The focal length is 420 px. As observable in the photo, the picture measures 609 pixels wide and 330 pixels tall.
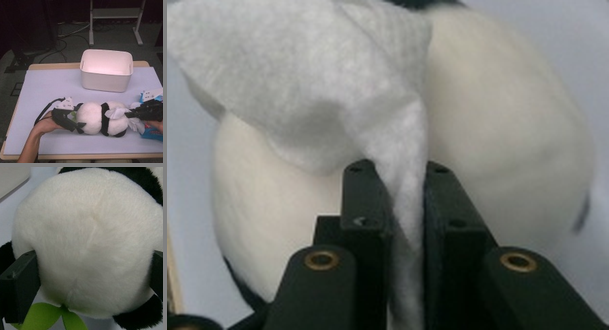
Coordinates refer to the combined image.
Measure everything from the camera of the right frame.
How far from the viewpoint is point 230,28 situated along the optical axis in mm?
93

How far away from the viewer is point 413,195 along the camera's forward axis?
0.092m

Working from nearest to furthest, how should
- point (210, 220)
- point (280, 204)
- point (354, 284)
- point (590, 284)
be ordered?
point (354, 284), point (280, 204), point (590, 284), point (210, 220)

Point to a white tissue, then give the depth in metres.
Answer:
[317,75], 0.092 metres

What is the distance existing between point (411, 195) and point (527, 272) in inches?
1.25

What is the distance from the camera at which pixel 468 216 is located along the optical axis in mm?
79

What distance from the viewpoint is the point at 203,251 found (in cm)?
23.6

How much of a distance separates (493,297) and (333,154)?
58 mm

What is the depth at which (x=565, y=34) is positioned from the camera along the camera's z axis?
11.59 inches

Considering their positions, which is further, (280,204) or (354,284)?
(280,204)

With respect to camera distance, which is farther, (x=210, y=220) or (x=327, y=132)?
(x=210, y=220)

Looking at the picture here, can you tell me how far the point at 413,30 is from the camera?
0.102 m

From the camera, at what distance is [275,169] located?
0.388 feet

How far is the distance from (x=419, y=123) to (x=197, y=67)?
0.183 feet

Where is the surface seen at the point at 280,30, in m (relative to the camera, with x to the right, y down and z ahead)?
(-0.024, -0.030, 0.092)

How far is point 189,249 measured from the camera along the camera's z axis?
23.7 centimetres

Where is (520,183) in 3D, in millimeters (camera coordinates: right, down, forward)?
(39, 5, 129)
